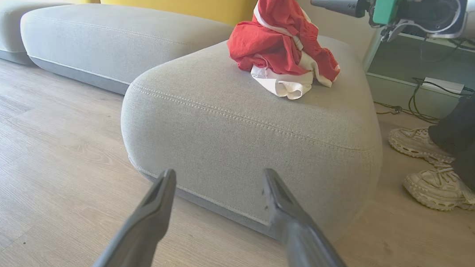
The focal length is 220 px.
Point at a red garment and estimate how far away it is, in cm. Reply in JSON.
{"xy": [261, 47], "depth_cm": 40.6}
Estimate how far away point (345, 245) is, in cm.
59.2
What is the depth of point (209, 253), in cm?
53.9
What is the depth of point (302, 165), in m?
0.375
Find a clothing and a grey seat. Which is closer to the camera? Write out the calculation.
Clothing: at (466, 136), depth ~ 76.7 cm
Grey seat: at (209, 127), depth ~ 42.3 cm
Depths: 42.3 < 76.7
Answer: grey seat
